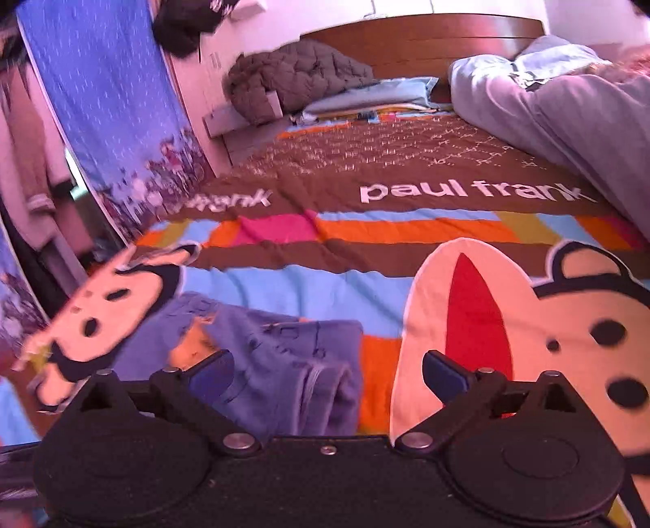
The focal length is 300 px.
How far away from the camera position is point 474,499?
0.122ft

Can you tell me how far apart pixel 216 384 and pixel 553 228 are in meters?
0.40

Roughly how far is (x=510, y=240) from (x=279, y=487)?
358mm

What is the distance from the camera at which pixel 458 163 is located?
1.766ft

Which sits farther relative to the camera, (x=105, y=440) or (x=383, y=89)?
(x=383, y=89)

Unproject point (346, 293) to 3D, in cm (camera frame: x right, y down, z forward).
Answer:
(1.8, 1.2, 29.8)

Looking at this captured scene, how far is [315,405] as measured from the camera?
0.549 feet

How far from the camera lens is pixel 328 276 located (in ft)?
1.07

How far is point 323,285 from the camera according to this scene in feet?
1.03

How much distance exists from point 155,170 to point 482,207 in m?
1.08

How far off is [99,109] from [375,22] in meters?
1.43

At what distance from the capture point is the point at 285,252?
15.22 inches

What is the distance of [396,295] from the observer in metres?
0.28

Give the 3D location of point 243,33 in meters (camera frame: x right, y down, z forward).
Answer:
(-0.552, -1.606, 1.431)

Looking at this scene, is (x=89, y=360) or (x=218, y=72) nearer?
(x=89, y=360)

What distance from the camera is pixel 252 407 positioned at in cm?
17.2

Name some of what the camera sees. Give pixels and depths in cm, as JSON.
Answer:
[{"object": "headboard", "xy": [427, 41], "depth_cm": 120.4}, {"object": "bedspread", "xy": [366, 228], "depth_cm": 39.8}]

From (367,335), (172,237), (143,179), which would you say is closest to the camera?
(367,335)
